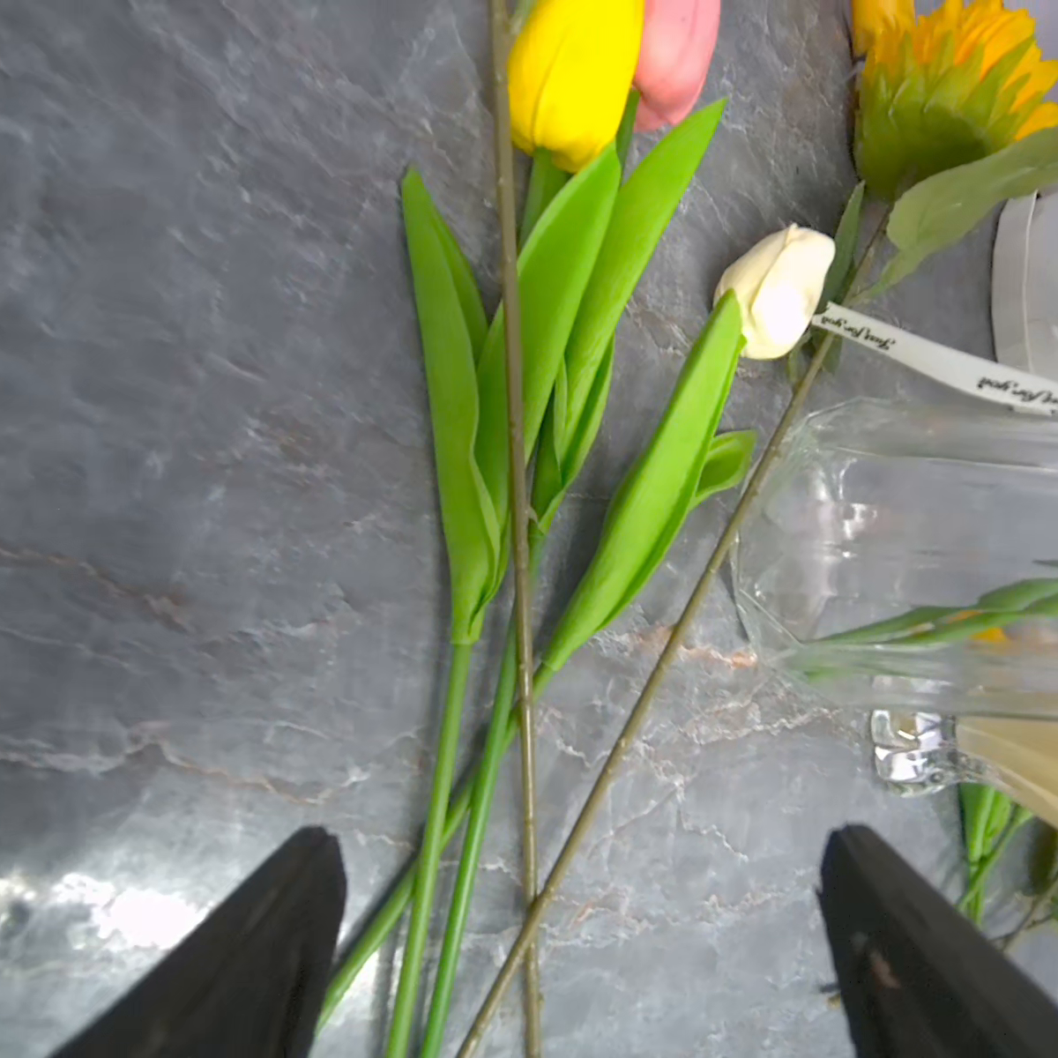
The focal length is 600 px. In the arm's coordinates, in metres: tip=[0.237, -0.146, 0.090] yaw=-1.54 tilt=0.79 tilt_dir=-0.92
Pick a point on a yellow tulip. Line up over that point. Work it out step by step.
Yellow tulip: pixel (579, 38)
Where the gripper would land: (386, 720)
Offset right in the picture ~ 0.036 m
Offset up in the picture ~ 0.157 m
Picture right, in the arm's axes = (cos(yaw), sin(yaw)) = (cos(-1.54), sin(-1.54)) = (0.031, -1.000)
Picture up, in the arm's axes = (-sin(yaw), cos(yaw)) = (1.000, 0.031)
Move = offset right * picture right + offset up * picture up = 0.036 * (0.031, -1.000) + 0.157 * (1.000, 0.031) = (0.158, -0.031) m
New position = tip + move = (0.237, -0.146) + (0.158, -0.031) = (0.395, -0.177) m
Length of the move = sqrt(0.158**2 + (-0.031)**2) = 0.161 m
Already lined up (within 0.02 m)? 0.161 >= 0.02, so no
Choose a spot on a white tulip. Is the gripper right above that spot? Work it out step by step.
White tulip: pixel (779, 273)
Where the gripper would land: (386, 720)
Offset right in the picture ~ 0.124 m
Offset up in the picture ~ 0.123 m
Picture right, in the arm's axes = (cos(yaw), sin(yaw)) = (cos(-1.54), sin(-1.54)) = (0.031, -1.000)
Picture up, in the arm's axes = (-sin(yaw), cos(yaw)) = (1.000, 0.031)
Move = offset right * picture right + offset up * picture up = 0.124 * (0.031, -1.000) + 0.123 * (1.000, 0.031) = (0.127, -0.120) m
New position = tip + move = (0.237, -0.146) + (0.127, -0.120) = (0.364, -0.266) m
Length of the move = sqrt(0.127**2 + (-0.120)**2) = 0.175 m
Lined up (within 0.02 m)? 0.175 >= 0.02, so no
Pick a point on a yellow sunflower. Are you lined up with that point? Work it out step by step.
Yellow sunflower: pixel (956, 82)
Where the gripper would land: (386, 720)
Offset right in the picture ~ 0.212 m
Offset up in the picture ~ 0.206 m
Picture right, in the arm's axes = (cos(yaw), sin(yaw)) = (cos(-1.54), sin(-1.54)) = (0.031, -1.000)
Picture up, in the arm's axes = (-sin(yaw), cos(yaw)) = (1.000, 0.031)
Move = offset right * picture right + offset up * picture up = 0.212 * (0.031, -1.000) + 0.206 * (1.000, 0.031) = (0.213, -0.206) m
New position = tip + move = (0.237, -0.146) + (0.213, -0.206) = (0.450, -0.352) m
Length of the move = sqrt(0.213**2 + (-0.206)**2) = 0.296 m
Lined up (within 0.02 m)? 0.296 >= 0.02, so no
